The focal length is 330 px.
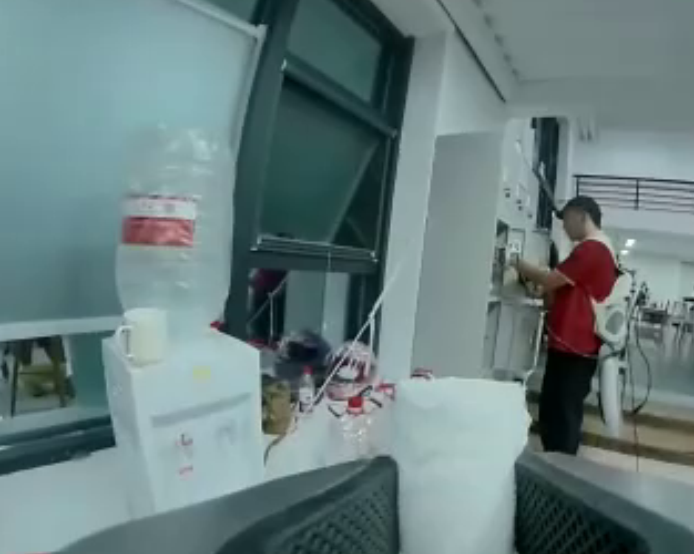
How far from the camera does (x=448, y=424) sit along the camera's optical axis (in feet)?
0.275

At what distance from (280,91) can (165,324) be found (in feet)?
3.921

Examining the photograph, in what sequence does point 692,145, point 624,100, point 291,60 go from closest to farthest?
point 291,60 → point 624,100 → point 692,145

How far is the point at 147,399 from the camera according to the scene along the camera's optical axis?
24.33 inches

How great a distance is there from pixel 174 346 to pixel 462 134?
1.691 m

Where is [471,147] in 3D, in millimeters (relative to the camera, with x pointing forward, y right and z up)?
(1663, 637, 717)

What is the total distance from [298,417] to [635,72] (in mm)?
3345

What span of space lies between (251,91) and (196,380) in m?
1.134

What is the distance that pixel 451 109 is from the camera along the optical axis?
1932 millimetres

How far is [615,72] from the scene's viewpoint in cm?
190.4

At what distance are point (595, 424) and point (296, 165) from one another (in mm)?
2440

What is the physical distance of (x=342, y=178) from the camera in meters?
1.960

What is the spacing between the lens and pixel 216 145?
0.733 m

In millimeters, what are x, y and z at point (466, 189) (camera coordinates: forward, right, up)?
(1674, 616, 478)

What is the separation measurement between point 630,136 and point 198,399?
375.11 inches

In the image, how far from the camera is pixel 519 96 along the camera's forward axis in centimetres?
256.8

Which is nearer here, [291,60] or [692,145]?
[291,60]

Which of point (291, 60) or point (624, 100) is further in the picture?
point (624, 100)

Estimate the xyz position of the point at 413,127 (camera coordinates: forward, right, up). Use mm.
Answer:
(1906, 363, 905)

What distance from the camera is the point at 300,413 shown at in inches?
54.42

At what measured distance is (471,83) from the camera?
2.123 metres

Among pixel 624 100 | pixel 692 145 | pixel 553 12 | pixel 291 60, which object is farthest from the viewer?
pixel 692 145

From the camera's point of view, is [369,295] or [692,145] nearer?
[369,295]
